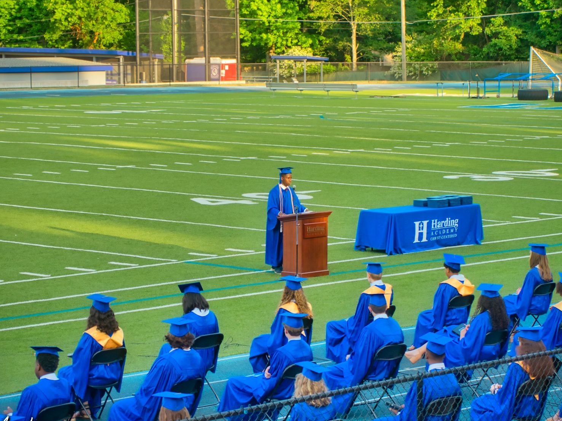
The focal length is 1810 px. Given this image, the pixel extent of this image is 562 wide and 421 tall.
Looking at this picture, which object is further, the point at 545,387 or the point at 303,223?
the point at 303,223

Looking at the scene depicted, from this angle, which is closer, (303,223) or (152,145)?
(303,223)

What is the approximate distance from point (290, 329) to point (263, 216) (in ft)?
64.6

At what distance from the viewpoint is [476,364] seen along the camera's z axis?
37.2ft

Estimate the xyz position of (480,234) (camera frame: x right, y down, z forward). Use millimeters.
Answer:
(3345, 405, 30346)

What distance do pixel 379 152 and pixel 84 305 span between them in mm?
31443

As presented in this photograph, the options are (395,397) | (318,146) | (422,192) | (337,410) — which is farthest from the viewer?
(318,146)

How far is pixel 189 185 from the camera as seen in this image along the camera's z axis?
42.0m

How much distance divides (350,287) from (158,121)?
5065 centimetres

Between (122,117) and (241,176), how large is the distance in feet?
114

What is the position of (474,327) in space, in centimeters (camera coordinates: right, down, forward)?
(172, 104, 1609)

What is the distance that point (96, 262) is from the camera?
27.6 meters

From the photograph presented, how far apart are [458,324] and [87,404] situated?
15.9ft

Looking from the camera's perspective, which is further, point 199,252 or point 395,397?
point 199,252

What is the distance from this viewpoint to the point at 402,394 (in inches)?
629

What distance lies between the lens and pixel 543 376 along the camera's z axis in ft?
42.9

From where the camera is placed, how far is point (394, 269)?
26.8m

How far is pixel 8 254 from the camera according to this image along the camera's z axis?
93.8 ft

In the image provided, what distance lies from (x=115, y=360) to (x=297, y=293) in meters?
2.43

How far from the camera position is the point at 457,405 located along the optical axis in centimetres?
1269

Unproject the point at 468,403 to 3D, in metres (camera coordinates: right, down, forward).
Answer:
(1.61, 1.66, 15.57)

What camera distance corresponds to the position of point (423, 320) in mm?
19079

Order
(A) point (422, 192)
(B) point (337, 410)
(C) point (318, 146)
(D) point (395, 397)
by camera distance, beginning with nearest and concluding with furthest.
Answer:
(B) point (337, 410)
(D) point (395, 397)
(A) point (422, 192)
(C) point (318, 146)
